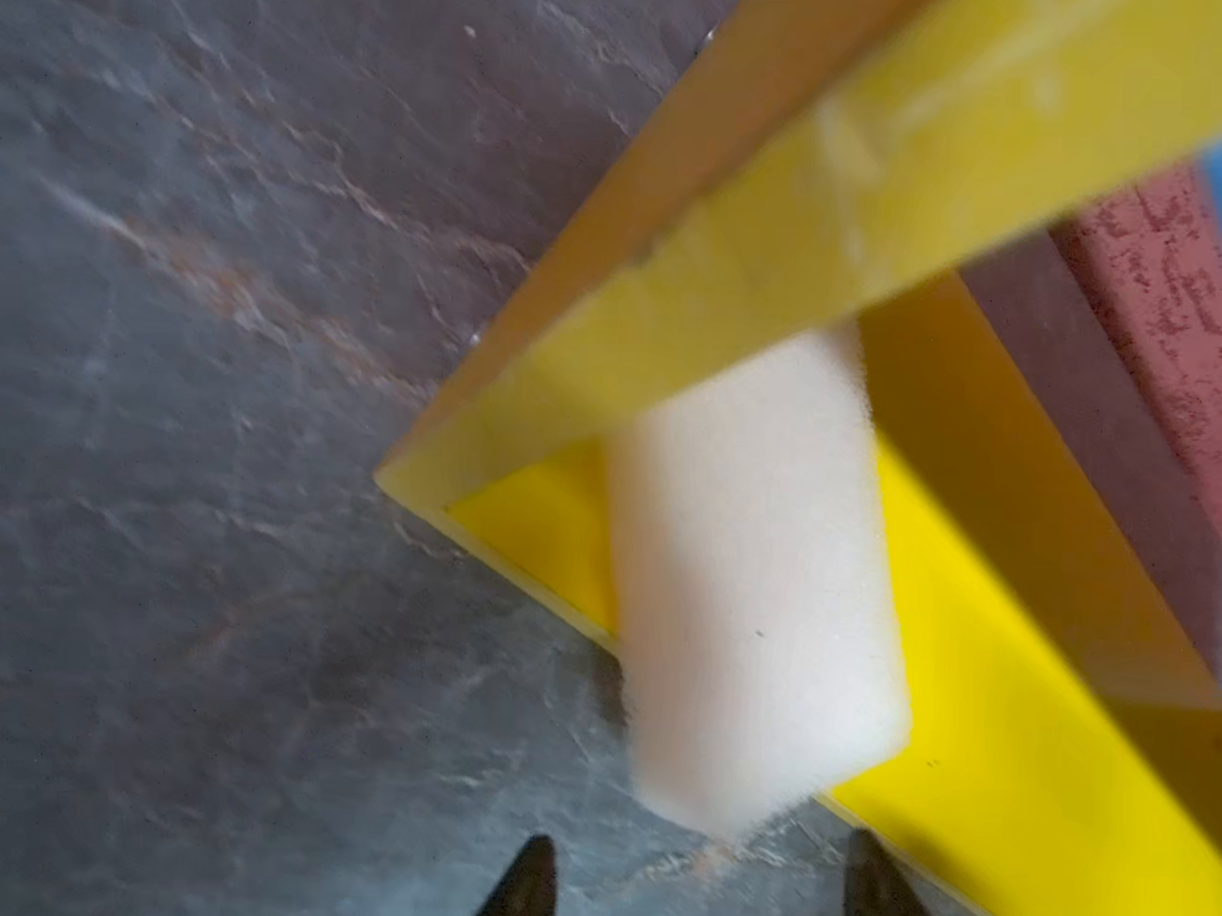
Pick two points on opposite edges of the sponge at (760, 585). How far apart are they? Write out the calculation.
Actual size ~ 6.8 cm
Edge pixels: (619, 604), (888, 568)
Size in pixels = sqrt((888 - 619)**2 + (604 - 568)**2) = 271 px
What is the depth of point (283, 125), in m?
0.125
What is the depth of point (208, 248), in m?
0.115
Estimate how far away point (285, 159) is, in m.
0.124
